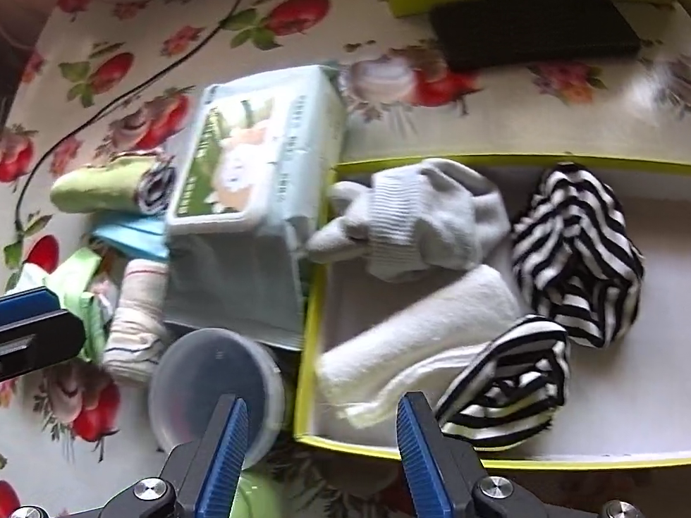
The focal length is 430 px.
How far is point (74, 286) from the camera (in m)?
0.285
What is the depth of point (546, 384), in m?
0.166
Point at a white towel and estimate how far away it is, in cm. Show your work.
Position in the image: (469, 311)
Edges: (327, 401), (514, 297)
Size in the image = sqrt((514 - 327)^2 + (401 - 297)^2) = 214 px
Physical size ≈ 10.5 cm
Distance = focal length * physical size / size in the image = 430 * 10.5 / 214 = 21.1 cm
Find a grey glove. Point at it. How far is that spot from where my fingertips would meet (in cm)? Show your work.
Where the fingertips would meet: pixel (322, 412), depth ≈ 12.9 cm
Grey glove: pixel (423, 216), depth ≈ 19.4 cm
Ahead = object depth - fingertip depth = 19.4 - 12.9 = 6.5 cm
Right of the fingertips ≈ 4.7 cm
Down from the fingertips ≈ -7.2 cm
Total distance = sqrt(ahead^2 + right^2 + down^2) = sqrt(6.5^2 + 4.7^2 + (-7.2)^2) = 10.8 cm
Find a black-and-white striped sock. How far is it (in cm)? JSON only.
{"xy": [509, 394], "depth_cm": 17.6}
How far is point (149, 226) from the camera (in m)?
0.283
